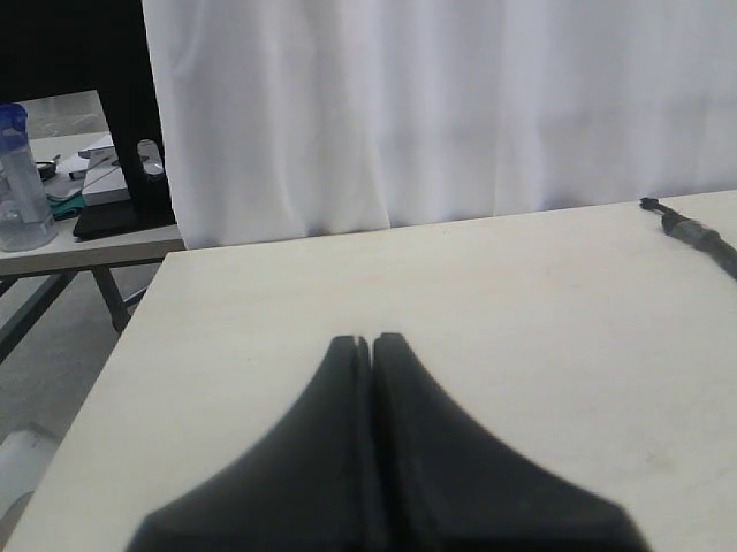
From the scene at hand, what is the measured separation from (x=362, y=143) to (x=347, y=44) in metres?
0.105

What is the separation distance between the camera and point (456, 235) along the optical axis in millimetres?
667

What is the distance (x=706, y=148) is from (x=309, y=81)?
486 millimetres

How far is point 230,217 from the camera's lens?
2.239 ft

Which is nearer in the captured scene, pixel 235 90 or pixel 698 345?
pixel 698 345

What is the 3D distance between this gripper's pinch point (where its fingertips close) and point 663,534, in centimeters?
27.4

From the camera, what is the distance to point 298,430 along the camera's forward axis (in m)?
0.078

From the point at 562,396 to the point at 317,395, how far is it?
0.363 metres

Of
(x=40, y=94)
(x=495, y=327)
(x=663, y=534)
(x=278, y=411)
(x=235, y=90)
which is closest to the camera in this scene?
(x=663, y=534)

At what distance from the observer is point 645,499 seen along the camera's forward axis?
0.328 metres

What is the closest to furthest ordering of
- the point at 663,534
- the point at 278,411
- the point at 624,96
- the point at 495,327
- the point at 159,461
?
the point at 663,534, the point at 159,461, the point at 278,411, the point at 495,327, the point at 624,96

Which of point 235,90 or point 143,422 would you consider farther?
point 235,90

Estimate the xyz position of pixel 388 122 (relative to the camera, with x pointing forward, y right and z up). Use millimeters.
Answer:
(648, 26, 147)

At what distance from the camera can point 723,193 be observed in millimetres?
706

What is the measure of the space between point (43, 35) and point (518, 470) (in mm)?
902

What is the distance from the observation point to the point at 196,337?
20.47 inches

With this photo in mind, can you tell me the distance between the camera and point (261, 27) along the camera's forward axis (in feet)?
1.911

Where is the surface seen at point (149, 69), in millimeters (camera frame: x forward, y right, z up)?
(786, -298, 249)

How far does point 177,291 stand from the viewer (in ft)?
1.978

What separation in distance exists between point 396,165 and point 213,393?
1.142 feet

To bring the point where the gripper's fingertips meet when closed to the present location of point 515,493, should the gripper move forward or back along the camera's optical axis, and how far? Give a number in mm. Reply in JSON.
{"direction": "back", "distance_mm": 60}

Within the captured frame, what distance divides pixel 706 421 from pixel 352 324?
27.7 centimetres

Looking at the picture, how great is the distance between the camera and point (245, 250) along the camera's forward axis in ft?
2.242

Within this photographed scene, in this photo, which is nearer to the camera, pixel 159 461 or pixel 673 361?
pixel 159 461

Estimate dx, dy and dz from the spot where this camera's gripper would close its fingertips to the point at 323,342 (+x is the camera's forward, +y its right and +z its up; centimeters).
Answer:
(37.6, -3.9, -4.9)

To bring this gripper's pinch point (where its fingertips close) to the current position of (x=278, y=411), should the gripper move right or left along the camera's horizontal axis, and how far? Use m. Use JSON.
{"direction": "left", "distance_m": 0.067}

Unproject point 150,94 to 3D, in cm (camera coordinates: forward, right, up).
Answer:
(79.9, -30.2, 21.8)
